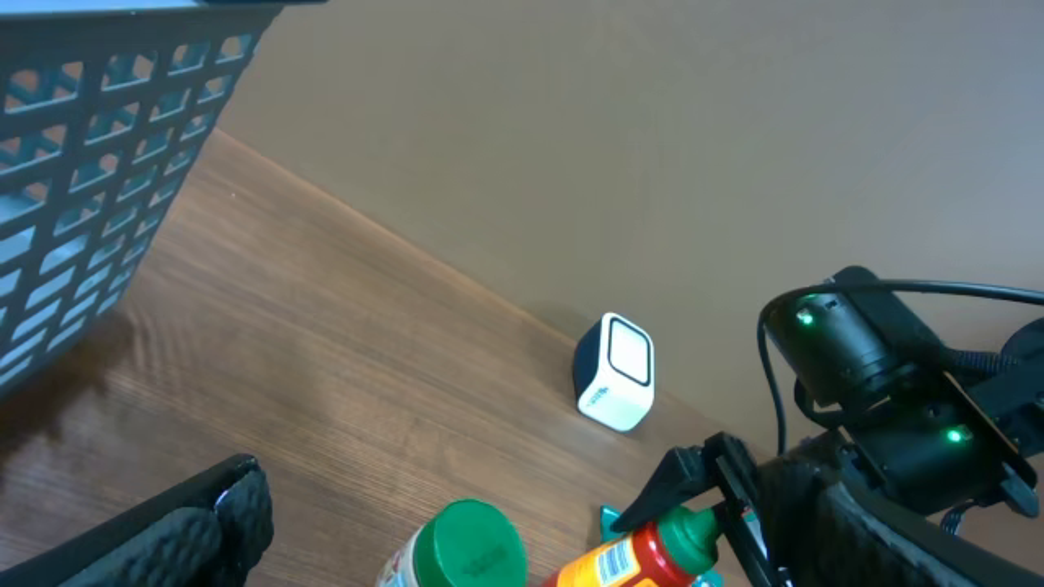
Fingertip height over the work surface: 27.5 centimeters
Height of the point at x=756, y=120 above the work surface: 36.9 centimeters
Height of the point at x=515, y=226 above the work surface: 9.9 centimeters
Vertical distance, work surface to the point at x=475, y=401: 0.0 centimeters
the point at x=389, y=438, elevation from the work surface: 0.0 centimeters
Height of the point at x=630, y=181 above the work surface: 22.9 centimeters
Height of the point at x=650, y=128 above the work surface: 29.2 centimeters
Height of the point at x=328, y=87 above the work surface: 11.8 centimeters
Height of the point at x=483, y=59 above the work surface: 24.4 centimeters
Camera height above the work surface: 34.0 centimeters
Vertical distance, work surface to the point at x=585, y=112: 26.3 centimeters
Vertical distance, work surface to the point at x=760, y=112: 37.8 centimeters
